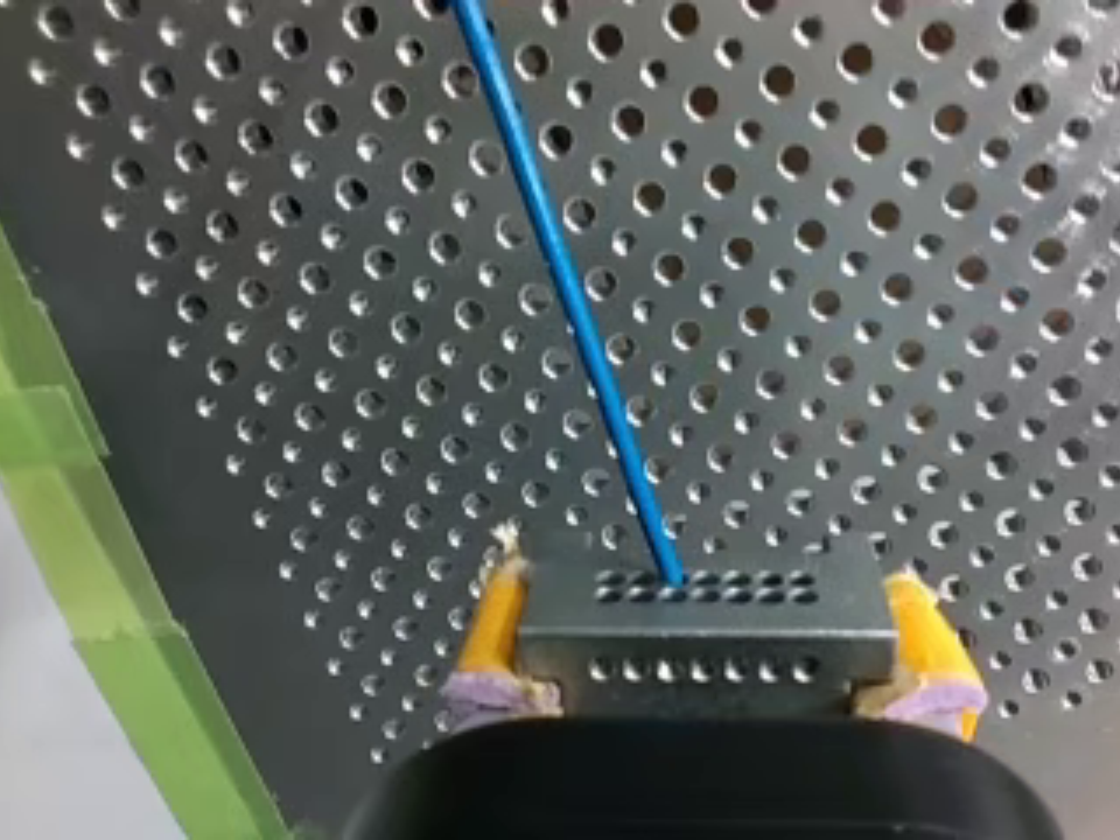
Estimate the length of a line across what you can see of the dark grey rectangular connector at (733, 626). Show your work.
Real span ≈ 4.1 cm
Edge pixels: (523, 626), (890, 626)
Apparent span = 890 - 523 = 367 px
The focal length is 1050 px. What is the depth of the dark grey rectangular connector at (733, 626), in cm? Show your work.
Depth = focal length × real span / apparent span = 1050 × 4.1 / 367 = 11.7 cm
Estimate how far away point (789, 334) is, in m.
0.299
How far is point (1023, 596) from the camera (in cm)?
33.1
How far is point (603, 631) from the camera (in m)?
0.116
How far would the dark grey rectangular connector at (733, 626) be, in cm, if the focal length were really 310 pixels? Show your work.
Depth = focal length × real span / apparent span = 310 × 4.1 / 367 = 3.5 cm
